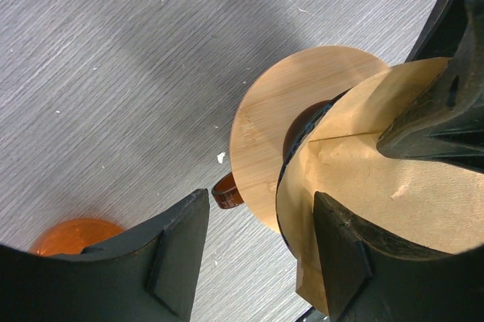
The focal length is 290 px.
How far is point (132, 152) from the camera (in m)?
0.242
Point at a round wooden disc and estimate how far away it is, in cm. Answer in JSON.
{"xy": [323, 70], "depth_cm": 16.2}
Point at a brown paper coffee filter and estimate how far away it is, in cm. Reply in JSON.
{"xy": [439, 204], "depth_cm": 13.1}
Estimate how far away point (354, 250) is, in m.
0.082
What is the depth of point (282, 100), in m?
0.162
